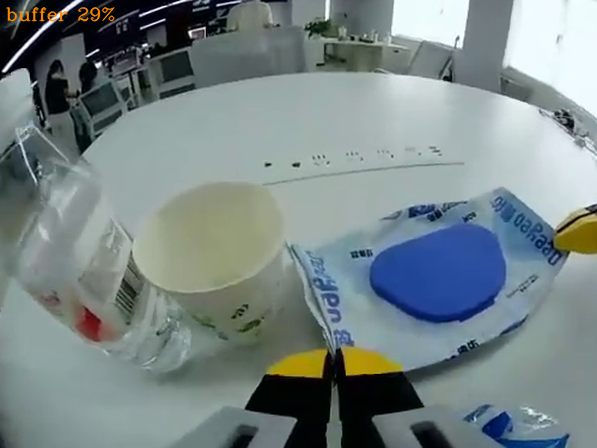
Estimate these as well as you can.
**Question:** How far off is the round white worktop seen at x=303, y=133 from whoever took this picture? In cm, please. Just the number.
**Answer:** 35.4

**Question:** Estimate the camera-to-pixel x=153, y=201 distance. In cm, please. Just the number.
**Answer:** 26.4

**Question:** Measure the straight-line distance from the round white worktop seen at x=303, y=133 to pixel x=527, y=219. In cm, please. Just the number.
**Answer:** 30.5

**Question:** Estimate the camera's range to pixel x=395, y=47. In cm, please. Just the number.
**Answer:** 235.2

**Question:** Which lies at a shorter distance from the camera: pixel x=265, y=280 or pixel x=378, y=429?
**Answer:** pixel x=378, y=429

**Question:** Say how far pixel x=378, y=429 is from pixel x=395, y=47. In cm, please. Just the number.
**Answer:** 338.3

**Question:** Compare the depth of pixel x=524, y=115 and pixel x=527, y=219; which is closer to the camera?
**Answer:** pixel x=527, y=219

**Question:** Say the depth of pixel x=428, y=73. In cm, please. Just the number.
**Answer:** 131.1

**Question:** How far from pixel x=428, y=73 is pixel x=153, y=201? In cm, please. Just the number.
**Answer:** 176.6

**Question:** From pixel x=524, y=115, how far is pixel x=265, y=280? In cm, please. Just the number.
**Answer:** 104.7

